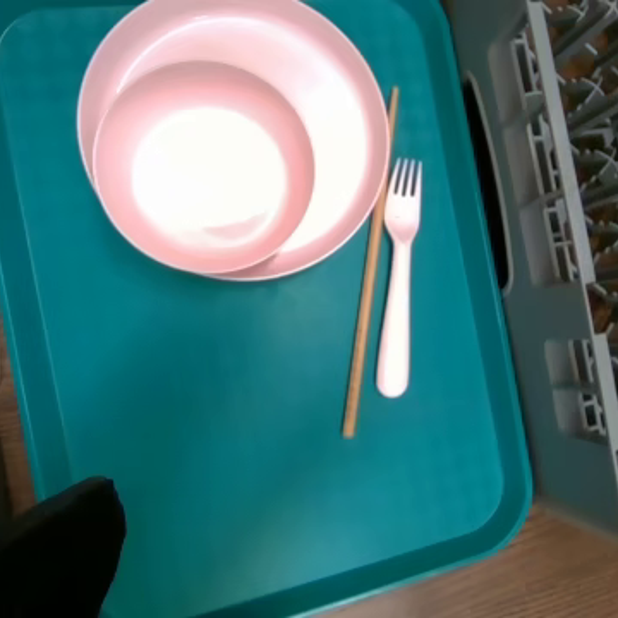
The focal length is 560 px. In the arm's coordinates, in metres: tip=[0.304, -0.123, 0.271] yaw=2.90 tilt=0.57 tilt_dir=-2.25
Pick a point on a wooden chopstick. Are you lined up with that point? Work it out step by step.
Wooden chopstick: pixel (393, 105)
Going straight down, the gripper lands at: (274, 386)
Offset right in the image ≈ 0.077 m
Offset up in the image ≈ 0.192 m
Image right, in the arm's axes = (cos(yaw), sin(yaw)) = (cos(2.90), sin(2.90)) = (-0.971, 0.239)
Image up, in the arm's axes = (-sin(yaw), cos(yaw)) = (-0.239, -0.971)
Move = offset right · image right + offset up · image up = 0.077 · (-0.971, 0.239) + 0.192 · (-0.239, -0.971) = (-0.121, -0.168) m
Goal = tip + move = (0.304, -0.123) + (-0.121, -0.168) = (0.183, -0.291) m
Length of the move = √((-0.121)² + (-0.168)²) = 0.207 m
Lined up (within 0.02 m)? 0.207 ≥ 0.02, so no
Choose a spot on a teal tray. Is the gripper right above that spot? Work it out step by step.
Teal tray: pixel (290, 521)
Going straight down, the gripper lands at: (274, 386)
Offset right in the image ≈ 0.012 m
Offset up in the image ≈ -0.088 m
Image right, in the arm's axes = (cos(yaw), sin(yaw)) = (cos(2.90), sin(2.90)) = (-0.971, 0.239)
Image up, in the arm's axes = (-sin(yaw), cos(yaw)) = (-0.239, -0.971)
Move = offset right · image right + offset up · image up = 0.012 · (-0.971, 0.239) + (-0.088) · (-0.239, -0.971) = (0.009, 0.088) m
Goal = tip + move = (0.304, -0.123) + (0.009, 0.088) = (0.313, -0.035) m
Length of the move = √(0.009² + 0.088²) = 0.088 m
Lined up (within 0.02 m)? 0.088 ≥ 0.02, so no
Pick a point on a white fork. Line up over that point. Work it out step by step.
White fork: pixel (405, 186)
Going straight down, the gripper lands at: (274, 386)
Offset right in the image ≈ 0.085 m
Offset up in the image ≈ 0.135 m
Image right, in the arm's axes = (cos(yaw), sin(yaw)) = (cos(2.90), sin(2.90)) = (-0.971, 0.239)
Image up, in the arm's axes = (-sin(yaw), cos(yaw)) = (-0.239, -0.971)
Move = offset right · image right + offset up · image up = 0.085 · (-0.971, 0.239) + 0.135 · (-0.239, -0.971) = (-0.115, -0.111) m
Goal = tip + move = (0.304, -0.123) + (-0.115, -0.111) = (0.189, -0.234) m
Length of the move = √((-0.115)² + (-0.111)²) = 0.160 m
Lined up before the move (within 0.02 m)? 0.160 ≥ 0.02, so no
